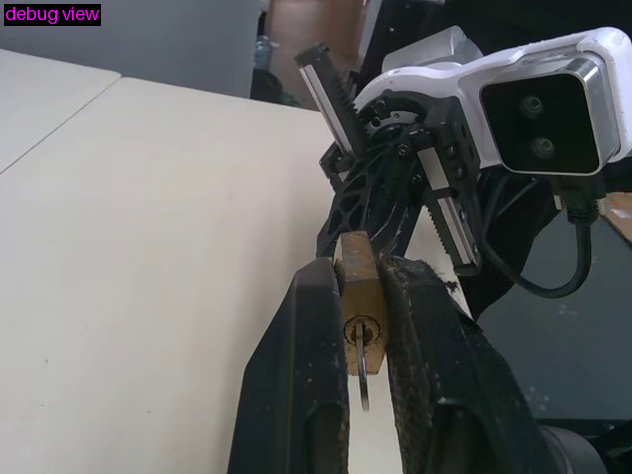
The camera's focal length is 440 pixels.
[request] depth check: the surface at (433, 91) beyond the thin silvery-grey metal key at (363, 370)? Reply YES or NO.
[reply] YES
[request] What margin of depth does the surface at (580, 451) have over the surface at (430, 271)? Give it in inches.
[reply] 10.8 inches
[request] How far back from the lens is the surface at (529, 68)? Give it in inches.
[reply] 5.8 inches
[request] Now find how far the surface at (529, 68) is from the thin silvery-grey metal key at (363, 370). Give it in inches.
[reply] 4.7 inches
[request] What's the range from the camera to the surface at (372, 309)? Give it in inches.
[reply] 3.7 inches
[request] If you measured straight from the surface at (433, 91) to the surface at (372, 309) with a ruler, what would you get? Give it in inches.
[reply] 4.9 inches
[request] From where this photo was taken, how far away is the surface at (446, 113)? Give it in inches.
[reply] 6.4 inches
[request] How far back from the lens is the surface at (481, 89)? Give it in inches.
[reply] 6.1 inches
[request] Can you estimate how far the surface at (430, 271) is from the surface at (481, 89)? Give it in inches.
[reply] 3.8 inches
